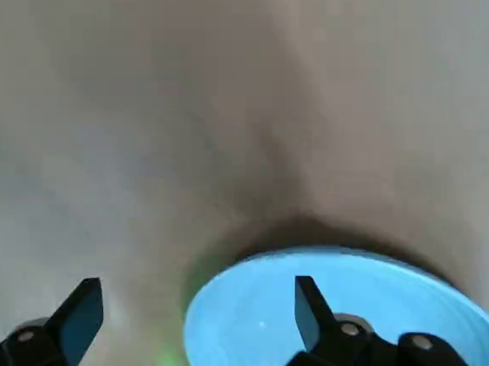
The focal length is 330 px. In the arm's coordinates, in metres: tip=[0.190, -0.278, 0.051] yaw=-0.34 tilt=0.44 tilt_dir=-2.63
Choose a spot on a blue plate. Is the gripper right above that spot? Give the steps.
Blue plate: at (239, 323)
Going straight down, the gripper lands at: (229, 220)
Offset right in the image ≈ 0.009 m
Offset up in the image ≈ -0.082 m
Image right, in the arm's axes = (cos(yaw), sin(yaw)) = (cos(-0.34), sin(-0.34)) = (0.943, -0.333)
Image up, in the arm's axes = (-sin(yaw), cos(yaw)) = (0.333, 0.943)
Move = offset right × image right + offset up × image up = 0.009 × (0.943, -0.333) + (-0.082) × (0.333, 0.943) = (-0.019, -0.080) m
Goal = tip + move = (0.190, -0.278) + (-0.019, -0.080) = (0.171, -0.358) m
Length of the move = √((-0.019)² + (-0.080)²) = 0.082 m
Lined up (within 0.02 m)? 0.082 ≥ 0.02, so no
